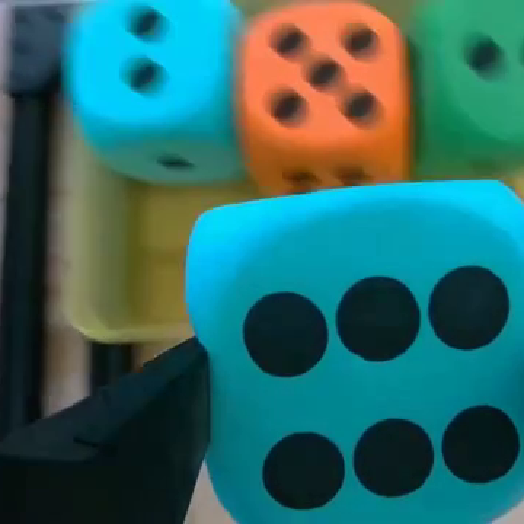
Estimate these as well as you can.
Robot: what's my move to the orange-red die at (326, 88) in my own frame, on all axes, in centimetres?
Left by 1.4 centimetres, up by 5.8 centimetres and forward by 13.2 centimetres
